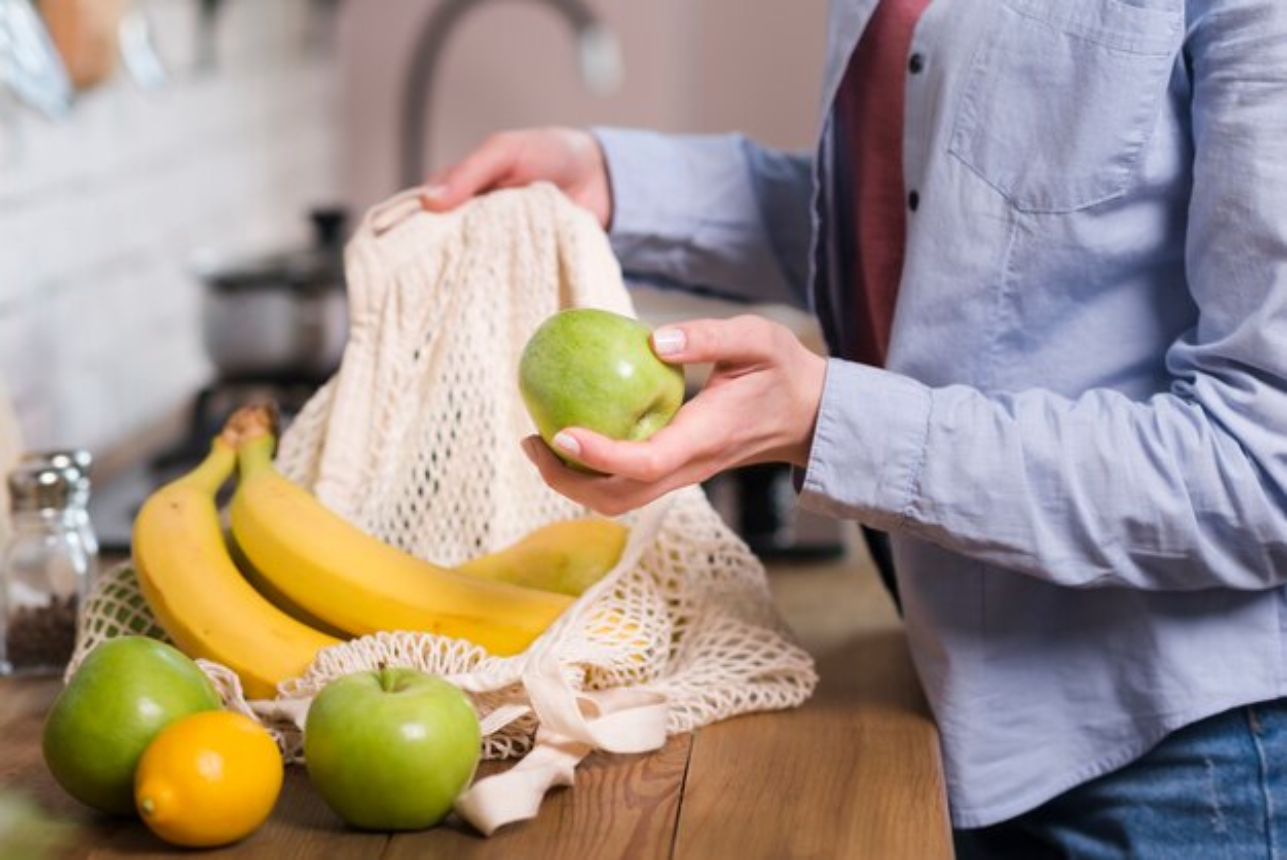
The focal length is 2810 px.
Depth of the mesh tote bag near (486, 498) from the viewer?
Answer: 140 cm.
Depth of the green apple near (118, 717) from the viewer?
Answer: 115 cm.
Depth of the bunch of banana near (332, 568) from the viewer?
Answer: 128 cm.
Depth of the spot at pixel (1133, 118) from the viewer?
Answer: 127 cm.
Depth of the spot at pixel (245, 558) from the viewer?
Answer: 132 cm.
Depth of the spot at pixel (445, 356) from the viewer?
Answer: 142 cm.
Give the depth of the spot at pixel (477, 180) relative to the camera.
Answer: 146 cm.
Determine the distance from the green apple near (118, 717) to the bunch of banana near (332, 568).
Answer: 16 cm.
